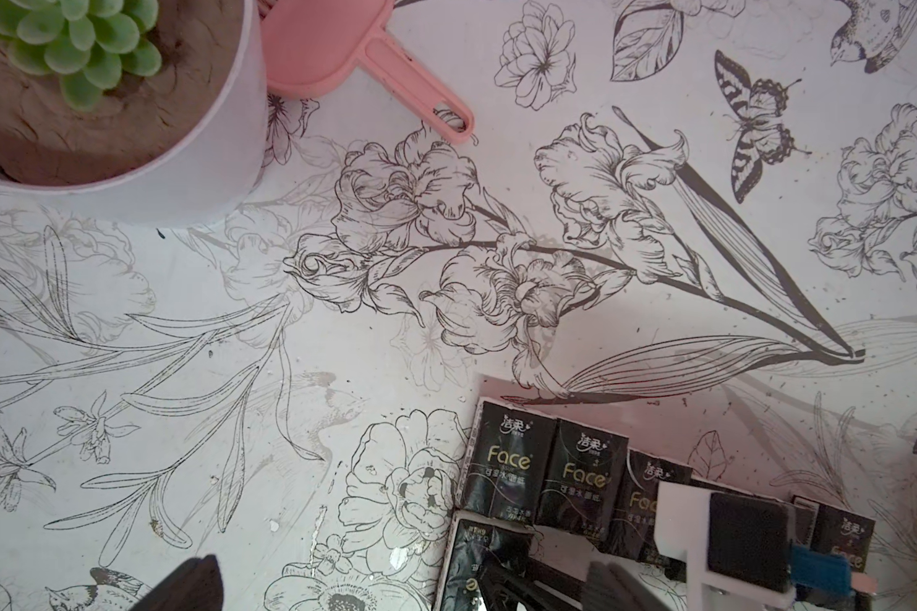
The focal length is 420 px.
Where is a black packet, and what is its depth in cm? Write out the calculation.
Pixel: (587, 457)
Edges: (545, 473), (617, 493)
Size in pixels = √((617 - 545)² + (493 - 473)²) = 75 px
True size ≈ 4.6 cm
Distance from the camera = focal length · true size / size in pixels = 420 · 4.6 / 75 = 25.8 cm
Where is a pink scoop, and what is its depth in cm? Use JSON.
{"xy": [323, 35], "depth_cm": 25.0}
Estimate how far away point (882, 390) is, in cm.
29.9
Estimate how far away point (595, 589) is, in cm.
9.3
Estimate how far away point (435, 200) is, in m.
0.263
